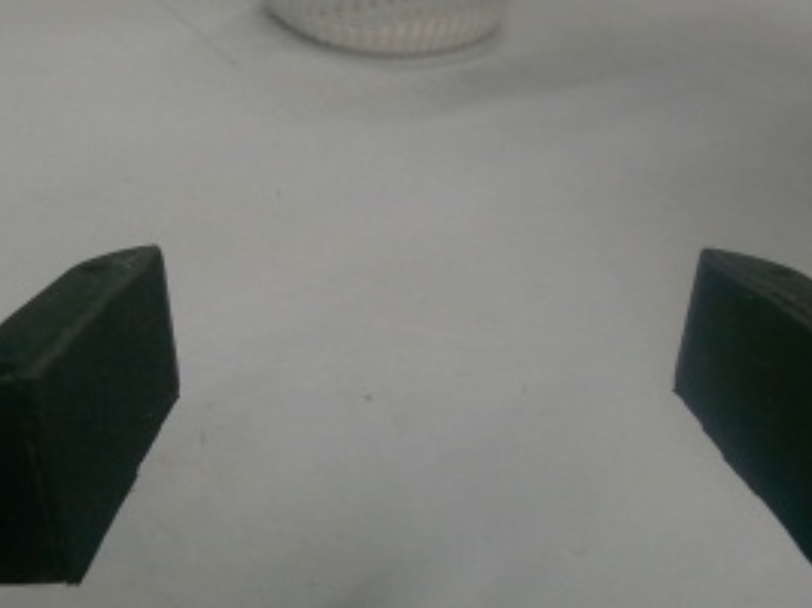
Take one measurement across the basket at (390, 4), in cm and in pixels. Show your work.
Actual size ≈ 11.4 cm
Opposite edges: (269, 10), (506, 10)
Size in the image = 506 - 269 = 237 px
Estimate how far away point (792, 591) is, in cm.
15.0
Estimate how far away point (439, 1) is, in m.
0.287
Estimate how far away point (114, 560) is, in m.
0.134
